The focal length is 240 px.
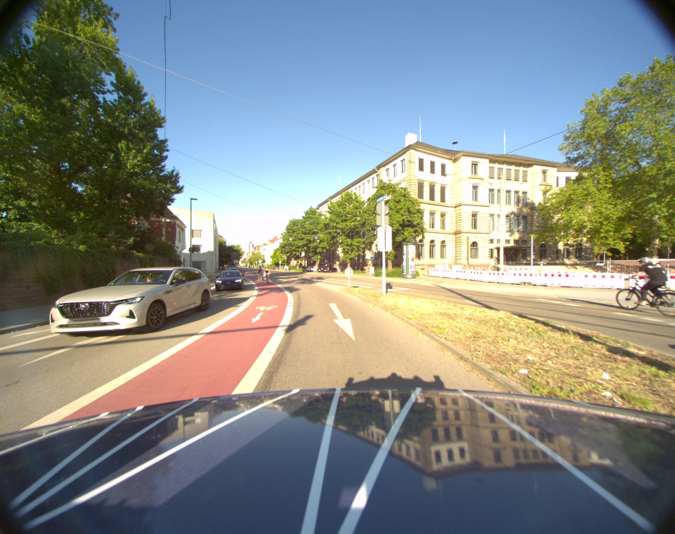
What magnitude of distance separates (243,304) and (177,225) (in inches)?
1214

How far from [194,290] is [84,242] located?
9254 mm

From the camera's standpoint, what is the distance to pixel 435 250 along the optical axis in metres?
38.5

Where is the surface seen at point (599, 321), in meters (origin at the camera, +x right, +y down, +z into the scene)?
(7.69, 1.52, 7.00)

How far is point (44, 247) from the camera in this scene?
33.6ft

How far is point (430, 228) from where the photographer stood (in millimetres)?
38148

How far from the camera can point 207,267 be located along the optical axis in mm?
52902

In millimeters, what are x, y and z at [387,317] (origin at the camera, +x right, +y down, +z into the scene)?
(1529, 1479, 7412)

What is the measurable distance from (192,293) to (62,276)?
307 inches

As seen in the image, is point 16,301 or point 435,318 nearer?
point 435,318

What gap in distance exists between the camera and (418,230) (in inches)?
1217

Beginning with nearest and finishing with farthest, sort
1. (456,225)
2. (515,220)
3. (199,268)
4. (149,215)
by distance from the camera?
(149,215), (456,225), (515,220), (199,268)

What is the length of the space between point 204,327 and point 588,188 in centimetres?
3467

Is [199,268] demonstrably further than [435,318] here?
Yes

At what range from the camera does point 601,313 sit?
8.23m

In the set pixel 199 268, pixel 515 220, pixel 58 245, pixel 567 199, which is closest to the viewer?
pixel 58 245

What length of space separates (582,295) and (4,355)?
23133mm

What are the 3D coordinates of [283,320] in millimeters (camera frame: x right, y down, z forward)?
(-1790, 1620, 7658)

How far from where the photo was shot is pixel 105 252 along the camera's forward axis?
1284 centimetres

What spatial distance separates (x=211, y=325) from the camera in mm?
7130

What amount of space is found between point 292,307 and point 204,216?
172 ft

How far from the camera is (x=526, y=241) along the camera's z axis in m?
42.1

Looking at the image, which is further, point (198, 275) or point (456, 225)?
point (456, 225)
